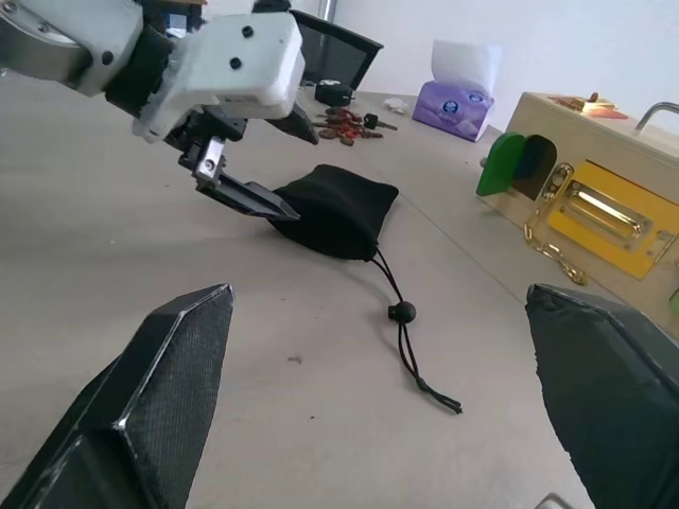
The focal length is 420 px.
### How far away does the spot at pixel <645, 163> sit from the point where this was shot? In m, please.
0.327 m

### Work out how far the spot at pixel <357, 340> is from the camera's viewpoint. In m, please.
0.267 m

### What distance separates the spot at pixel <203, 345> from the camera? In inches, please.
3.2 in

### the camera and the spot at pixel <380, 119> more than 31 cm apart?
Yes

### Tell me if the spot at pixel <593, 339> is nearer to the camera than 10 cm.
Yes

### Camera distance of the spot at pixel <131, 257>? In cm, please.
28.1 cm

